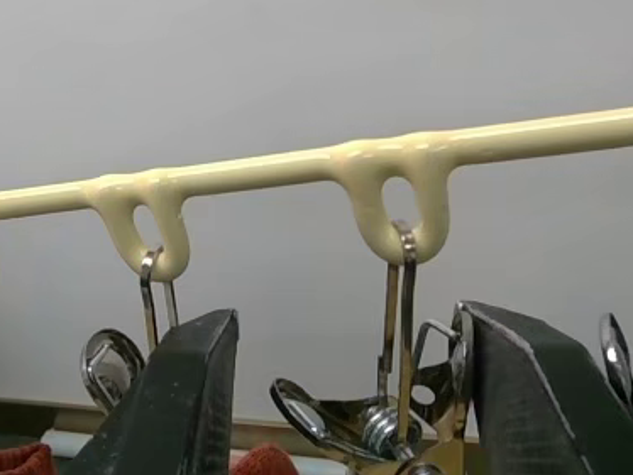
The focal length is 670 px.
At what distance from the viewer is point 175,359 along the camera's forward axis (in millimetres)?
80

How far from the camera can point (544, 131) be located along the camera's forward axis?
0.113 m

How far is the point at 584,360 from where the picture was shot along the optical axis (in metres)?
0.079

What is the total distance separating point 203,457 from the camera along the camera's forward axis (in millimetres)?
69

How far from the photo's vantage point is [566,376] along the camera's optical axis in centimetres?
7.6

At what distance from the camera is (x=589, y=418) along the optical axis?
0.228ft

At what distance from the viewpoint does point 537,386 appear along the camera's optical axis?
0.076 m

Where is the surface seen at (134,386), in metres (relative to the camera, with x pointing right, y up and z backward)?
(-0.021, -0.017, -0.076)

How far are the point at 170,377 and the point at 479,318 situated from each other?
0.158 ft

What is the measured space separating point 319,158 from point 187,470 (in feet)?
0.219

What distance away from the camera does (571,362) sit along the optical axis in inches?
3.10

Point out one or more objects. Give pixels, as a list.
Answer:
- metal clip [400,436]

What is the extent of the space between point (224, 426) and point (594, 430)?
4.3 centimetres

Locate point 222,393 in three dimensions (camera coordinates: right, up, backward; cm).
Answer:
(-1.2, -2.0, -8.5)
